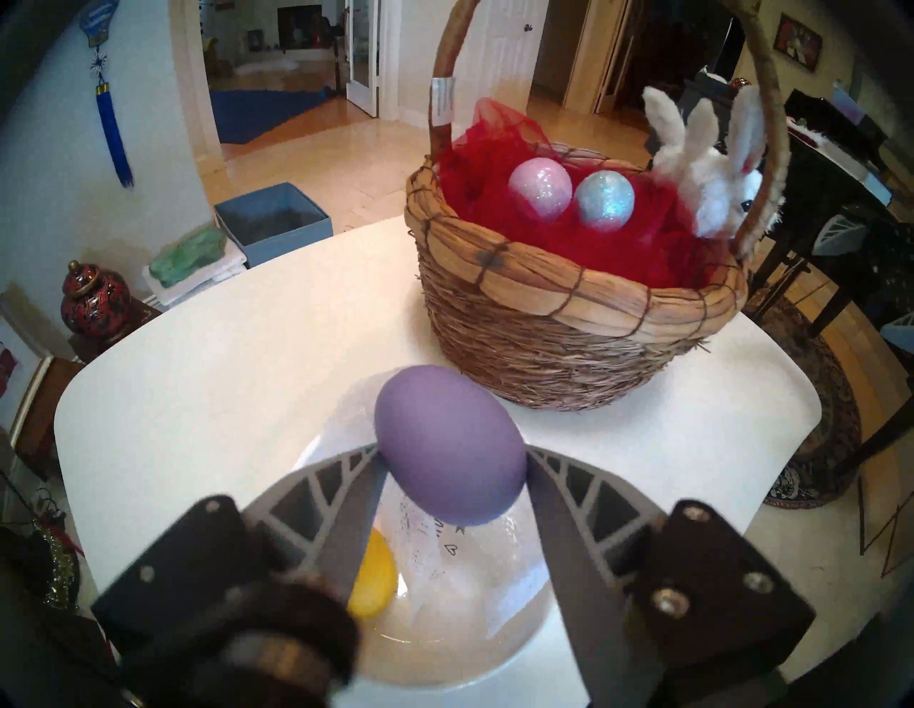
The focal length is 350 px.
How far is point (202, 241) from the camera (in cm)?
102.9
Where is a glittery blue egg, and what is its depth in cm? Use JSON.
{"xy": [604, 197], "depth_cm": 21.0}
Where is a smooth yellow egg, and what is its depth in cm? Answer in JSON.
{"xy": [376, 583], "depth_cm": 13.7}
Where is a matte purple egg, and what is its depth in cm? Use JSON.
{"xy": [452, 448], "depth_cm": 10.6}
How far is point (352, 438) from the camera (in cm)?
18.8
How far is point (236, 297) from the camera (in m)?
0.30
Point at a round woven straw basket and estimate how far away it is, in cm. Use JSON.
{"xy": [550, 333], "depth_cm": 18.3}
